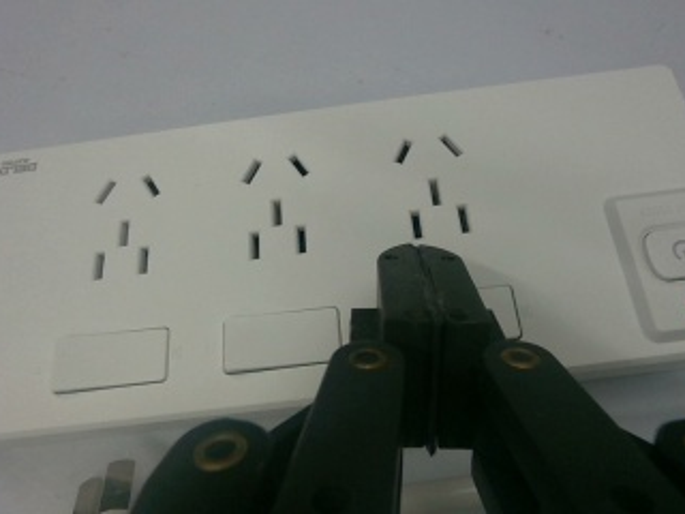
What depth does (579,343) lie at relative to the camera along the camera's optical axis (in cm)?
10.8

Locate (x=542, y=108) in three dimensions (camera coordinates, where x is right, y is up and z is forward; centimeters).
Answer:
(5.9, 4.4, 13.3)

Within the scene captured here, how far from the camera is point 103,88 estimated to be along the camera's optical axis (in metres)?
0.191

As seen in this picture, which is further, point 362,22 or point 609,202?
point 362,22

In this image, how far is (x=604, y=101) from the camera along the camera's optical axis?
0.131 metres

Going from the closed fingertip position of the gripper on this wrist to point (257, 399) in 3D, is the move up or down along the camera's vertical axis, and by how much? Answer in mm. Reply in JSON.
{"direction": "down", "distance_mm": 28}

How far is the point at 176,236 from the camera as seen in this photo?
13.4cm

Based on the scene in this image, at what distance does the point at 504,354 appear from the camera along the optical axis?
7.1 cm

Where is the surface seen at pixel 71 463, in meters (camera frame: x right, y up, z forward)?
(-0.078, -0.060, 0.139)

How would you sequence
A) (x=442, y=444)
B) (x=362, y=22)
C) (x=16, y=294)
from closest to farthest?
1. (x=442, y=444)
2. (x=16, y=294)
3. (x=362, y=22)

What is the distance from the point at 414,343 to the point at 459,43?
0.469 ft

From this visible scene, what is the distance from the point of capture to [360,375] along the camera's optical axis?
0.226 ft

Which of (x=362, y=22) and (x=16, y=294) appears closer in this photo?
(x=16, y=294)

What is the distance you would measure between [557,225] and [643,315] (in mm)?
30

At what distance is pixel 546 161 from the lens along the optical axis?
0.127m

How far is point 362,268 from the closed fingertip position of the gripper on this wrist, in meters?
0.016

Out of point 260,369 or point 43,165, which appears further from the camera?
point 43,165

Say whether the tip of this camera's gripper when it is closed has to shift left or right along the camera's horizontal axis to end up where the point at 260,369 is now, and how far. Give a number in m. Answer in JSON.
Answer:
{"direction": "left", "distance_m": 0.037}

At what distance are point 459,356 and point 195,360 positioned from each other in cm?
7.2

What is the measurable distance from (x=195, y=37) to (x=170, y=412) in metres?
0.152

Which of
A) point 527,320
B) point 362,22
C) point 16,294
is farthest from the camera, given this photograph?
point 362,22

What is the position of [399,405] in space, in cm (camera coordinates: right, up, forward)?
(0.8, -2.0, 6.3)

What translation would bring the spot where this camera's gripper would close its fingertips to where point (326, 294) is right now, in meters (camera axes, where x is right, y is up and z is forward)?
(-0.020, -0.003, 0.010)

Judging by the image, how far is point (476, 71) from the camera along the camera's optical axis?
0.171 meters

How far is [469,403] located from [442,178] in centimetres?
7.1

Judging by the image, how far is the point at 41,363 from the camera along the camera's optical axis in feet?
0.412

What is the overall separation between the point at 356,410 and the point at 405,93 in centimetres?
13.9
